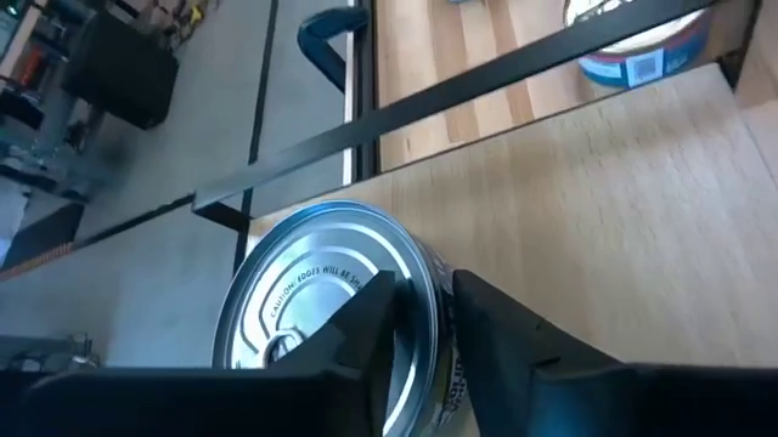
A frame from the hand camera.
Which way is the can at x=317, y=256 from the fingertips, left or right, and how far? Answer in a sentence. The left/right gap between the gripper fingers and the can at x=317, y=256 measures 32 mm to the left.
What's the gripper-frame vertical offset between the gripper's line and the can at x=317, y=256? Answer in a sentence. In the tool frame, the can at x=317, y=256's up/down displacement from the approach line is 5 mm up.
